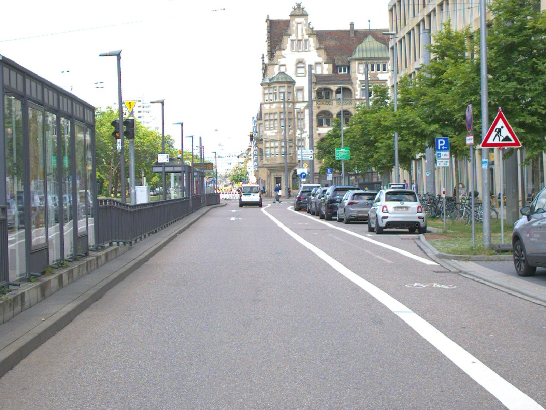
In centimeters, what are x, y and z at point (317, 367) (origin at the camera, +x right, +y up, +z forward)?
(38, -138, 998)

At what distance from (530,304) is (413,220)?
73.6 ft

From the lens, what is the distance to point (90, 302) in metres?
14.2

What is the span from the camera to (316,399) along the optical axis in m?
8.54

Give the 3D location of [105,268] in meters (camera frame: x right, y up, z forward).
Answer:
(-2.81, -1.05, 19.53)

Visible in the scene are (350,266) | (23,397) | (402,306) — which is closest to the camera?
(23,397)

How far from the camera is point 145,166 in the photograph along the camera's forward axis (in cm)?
3130

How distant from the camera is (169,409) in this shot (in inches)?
317

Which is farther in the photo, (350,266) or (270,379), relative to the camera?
(350,266)

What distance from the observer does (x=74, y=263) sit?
1696 centimetres

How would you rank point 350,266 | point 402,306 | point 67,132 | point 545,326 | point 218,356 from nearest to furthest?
point 218,356 < point 545,326 < point 402,306 < point 67,132 < point 350,266

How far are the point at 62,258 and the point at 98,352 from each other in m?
5.24

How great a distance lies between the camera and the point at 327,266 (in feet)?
75.5

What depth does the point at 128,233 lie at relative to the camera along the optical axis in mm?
24515

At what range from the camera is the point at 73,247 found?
16962mm

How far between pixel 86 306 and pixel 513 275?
900cm

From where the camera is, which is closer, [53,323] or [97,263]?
[53,323]

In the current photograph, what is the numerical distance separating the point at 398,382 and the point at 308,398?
104 cm

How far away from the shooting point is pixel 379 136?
240ft

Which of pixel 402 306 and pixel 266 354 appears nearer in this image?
pixel 266 354

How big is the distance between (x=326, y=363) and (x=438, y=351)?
1.36 metres

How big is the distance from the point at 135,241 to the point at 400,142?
35514 millimetres

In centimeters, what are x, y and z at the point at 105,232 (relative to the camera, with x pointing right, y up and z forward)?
(-302, -50, 2100)
